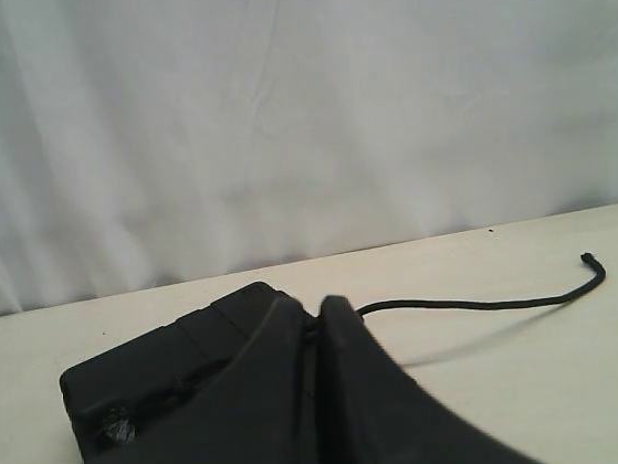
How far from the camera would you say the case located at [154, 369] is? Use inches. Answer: 18.4 inches
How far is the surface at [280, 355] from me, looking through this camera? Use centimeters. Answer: 9.0 centimeters
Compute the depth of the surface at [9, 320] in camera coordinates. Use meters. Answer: 0.794 meters
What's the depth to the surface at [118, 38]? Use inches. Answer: 25.8 inches
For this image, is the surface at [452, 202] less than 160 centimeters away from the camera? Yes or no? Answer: Yes
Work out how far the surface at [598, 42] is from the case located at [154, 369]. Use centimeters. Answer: 59.9 centimeters
